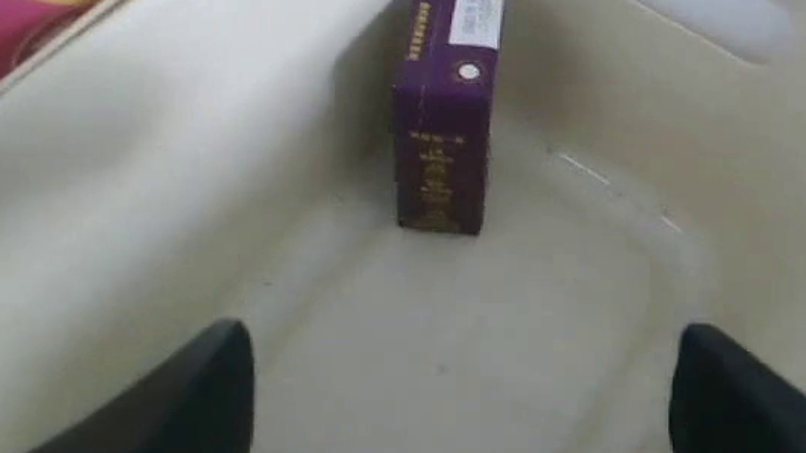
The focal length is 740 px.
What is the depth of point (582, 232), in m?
0.294
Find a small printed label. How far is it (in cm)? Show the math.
Position in the image: (477, 9)
Edge pixels: (453, 16), (501, 22)
Size in the image = √((501 − 453)² + (22 − 16)²) = 48 px
Physical size ≈ 1.5 cm
Depth = focal length × physical size ÷ size in the image = 740 × 1.5 ÷ 48 = 23.1 cm
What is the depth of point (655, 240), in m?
0.294
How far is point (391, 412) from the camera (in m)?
0.254
